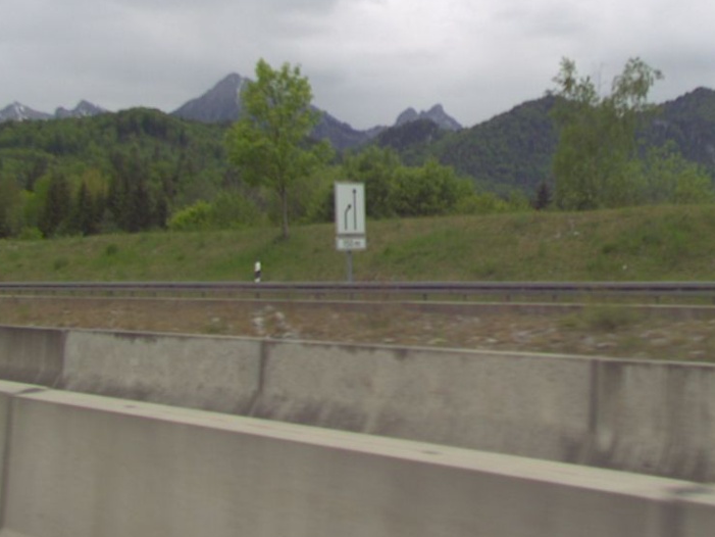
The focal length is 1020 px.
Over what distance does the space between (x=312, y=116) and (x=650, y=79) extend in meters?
13.3

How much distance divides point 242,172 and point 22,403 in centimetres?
2784

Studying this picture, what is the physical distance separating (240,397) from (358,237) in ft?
75.3

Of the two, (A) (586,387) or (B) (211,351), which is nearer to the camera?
(A) (586,387)

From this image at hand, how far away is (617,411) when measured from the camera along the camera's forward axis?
6640 millimetres

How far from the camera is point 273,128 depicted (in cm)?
3963

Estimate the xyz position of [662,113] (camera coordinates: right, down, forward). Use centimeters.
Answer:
(1118, -548, 3643)

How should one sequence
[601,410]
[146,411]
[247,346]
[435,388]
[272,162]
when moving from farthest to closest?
[272,162], [146,411], [247,346], [435,388], [601,410]

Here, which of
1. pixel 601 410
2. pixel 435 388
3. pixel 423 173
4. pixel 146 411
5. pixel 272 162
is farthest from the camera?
pixel 423 173

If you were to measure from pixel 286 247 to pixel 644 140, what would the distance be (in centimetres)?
1436

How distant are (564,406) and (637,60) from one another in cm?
3270

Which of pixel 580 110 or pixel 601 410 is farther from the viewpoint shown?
pixel 580 110

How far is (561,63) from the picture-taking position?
37.6 m

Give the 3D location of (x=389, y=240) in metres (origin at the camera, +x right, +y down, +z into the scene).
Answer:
(1.22, -0.98, 37.19)

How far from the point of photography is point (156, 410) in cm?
1018

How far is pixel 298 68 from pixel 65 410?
30.8m

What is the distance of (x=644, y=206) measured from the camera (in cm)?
3172

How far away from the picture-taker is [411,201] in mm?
42403

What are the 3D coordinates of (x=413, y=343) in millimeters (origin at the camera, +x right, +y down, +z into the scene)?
(479, 600, 8423)

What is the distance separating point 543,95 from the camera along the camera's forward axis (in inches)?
1503

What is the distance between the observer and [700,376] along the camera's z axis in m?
6.29

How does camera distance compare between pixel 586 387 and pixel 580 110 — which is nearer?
pixel 586 387

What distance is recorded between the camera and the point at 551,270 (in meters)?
29.2
